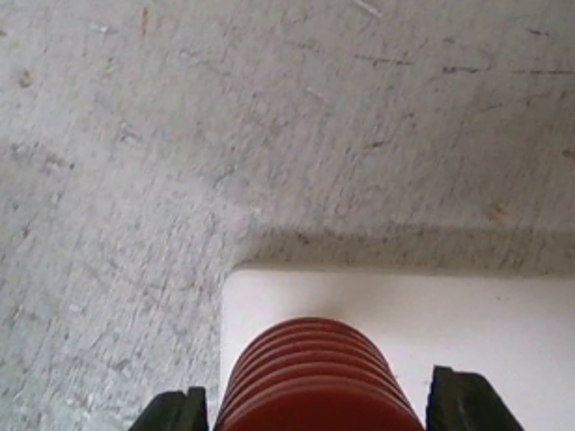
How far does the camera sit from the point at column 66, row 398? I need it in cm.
Approximately 18.0 cm.

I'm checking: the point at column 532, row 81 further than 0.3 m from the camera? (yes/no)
No

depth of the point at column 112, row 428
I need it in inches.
Looks like 7.1 in.

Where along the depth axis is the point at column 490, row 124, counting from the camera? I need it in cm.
17.6 cm from the camera.

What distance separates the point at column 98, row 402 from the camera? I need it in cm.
About 18.0 cm.

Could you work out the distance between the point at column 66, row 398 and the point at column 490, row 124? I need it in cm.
Approximately 12.3 cm.

